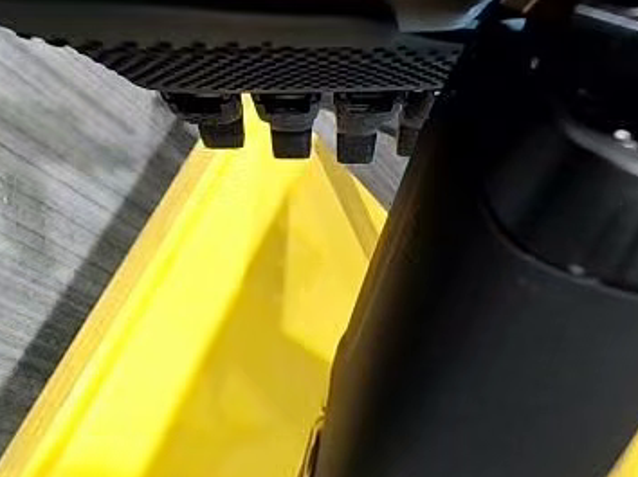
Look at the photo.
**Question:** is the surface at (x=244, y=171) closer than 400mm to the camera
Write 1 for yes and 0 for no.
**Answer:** 0

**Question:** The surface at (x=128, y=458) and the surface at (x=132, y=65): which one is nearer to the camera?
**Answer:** The surface at (x=132, y=65) is the nearer one.

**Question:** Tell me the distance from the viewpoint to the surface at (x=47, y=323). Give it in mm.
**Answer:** 615mm.

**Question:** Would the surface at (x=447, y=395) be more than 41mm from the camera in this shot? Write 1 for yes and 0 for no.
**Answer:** 1

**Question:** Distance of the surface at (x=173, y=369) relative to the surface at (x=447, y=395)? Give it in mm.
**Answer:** Roughly 443mm.

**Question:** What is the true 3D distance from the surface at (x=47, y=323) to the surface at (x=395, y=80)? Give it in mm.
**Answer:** Looks like 623mm.

